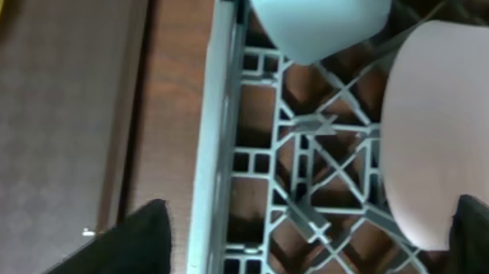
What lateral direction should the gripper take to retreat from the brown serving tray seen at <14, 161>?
Right
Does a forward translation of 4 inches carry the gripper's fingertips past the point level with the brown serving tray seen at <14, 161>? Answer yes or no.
No
